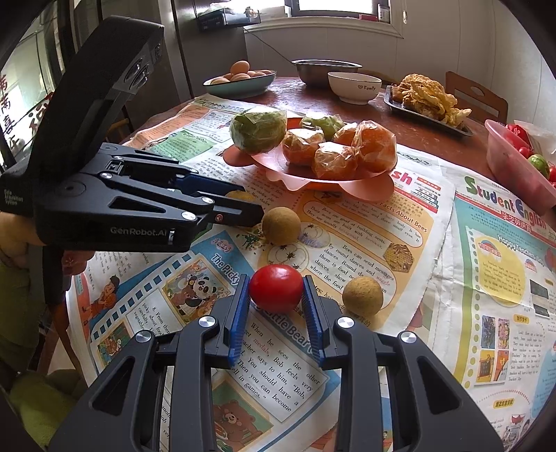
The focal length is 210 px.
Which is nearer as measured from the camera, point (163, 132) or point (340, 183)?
point (340, 183)

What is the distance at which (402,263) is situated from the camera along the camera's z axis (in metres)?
0.132

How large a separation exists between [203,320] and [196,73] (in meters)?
1.020

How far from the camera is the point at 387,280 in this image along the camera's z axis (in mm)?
126

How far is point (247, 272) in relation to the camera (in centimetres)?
14.1

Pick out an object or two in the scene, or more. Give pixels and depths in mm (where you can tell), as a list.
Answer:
- pink tub (514, 167)
- egg bowl (240, 82): 380 mm
- red tomato (276, 288): 106 mm
- white bowl (354, 87): 317 mm

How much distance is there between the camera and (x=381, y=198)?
0.140 meters

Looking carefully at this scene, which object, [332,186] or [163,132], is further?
[163,132]

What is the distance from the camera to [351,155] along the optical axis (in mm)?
164

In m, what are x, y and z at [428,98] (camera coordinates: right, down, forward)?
(0.311, -0.266, 0.288)

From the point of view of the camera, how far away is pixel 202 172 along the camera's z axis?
22.1 centimetres

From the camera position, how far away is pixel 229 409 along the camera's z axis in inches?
3.28

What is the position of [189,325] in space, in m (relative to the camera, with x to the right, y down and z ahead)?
(-0.033, 0.037, 0.072)

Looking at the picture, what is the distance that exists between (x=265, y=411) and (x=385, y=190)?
6.56 inches

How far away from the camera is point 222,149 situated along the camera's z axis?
0.834ft

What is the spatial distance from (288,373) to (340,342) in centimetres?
4.8

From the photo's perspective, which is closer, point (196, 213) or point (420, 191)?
point (196, 213)

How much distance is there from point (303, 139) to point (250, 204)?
0.088 metres
